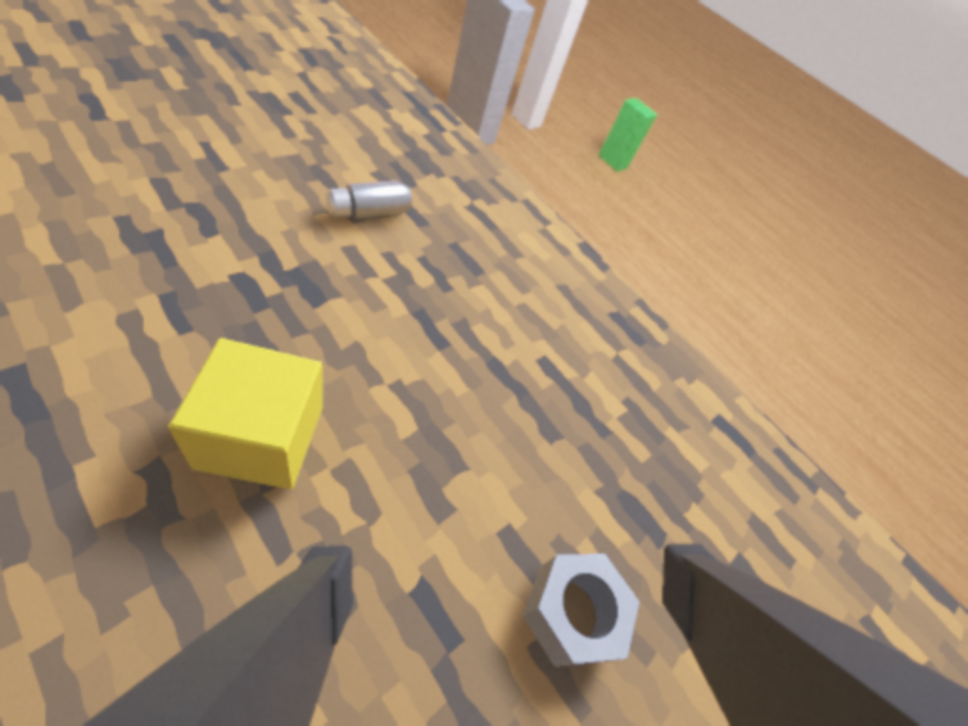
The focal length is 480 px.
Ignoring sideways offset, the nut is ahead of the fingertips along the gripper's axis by 7.9 cm.
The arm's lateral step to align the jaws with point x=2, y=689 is 15.7 cm left.
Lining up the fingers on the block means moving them 9.1 cm left and 2.8 cm up.
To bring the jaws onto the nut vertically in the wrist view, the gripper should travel 5.7 cm down.
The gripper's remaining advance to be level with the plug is 19.6 cm.
